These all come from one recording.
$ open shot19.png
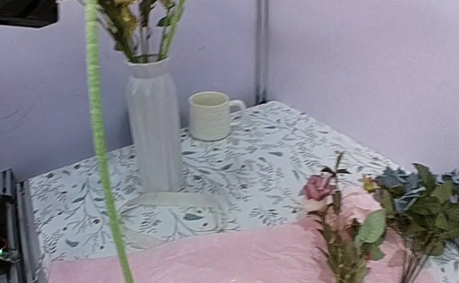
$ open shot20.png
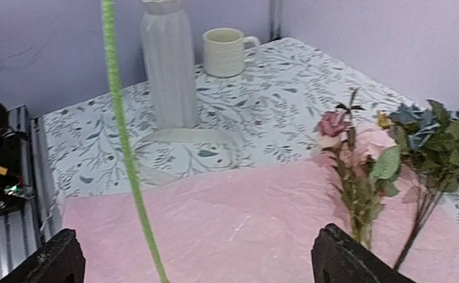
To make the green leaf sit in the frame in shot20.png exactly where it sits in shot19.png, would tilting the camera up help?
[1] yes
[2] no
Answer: 1
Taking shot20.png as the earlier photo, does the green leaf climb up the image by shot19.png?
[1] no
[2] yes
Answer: 1
